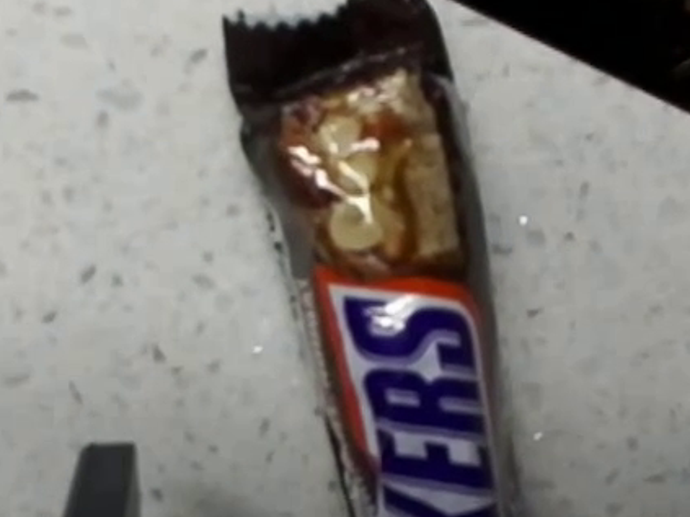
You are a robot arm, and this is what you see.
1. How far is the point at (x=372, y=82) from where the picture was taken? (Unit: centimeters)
16.6 centimeters, roughly.
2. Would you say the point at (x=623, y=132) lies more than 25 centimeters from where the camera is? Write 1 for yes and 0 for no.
0
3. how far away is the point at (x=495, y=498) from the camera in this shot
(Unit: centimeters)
It's roughly 16.5 centimeters from the lens.
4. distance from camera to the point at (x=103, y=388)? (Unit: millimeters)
That's 186 millimeters.
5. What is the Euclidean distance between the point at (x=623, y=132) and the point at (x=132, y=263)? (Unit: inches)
I'd say 3.1 inches.
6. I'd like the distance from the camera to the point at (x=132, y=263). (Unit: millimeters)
Approximately 185 millimeters.
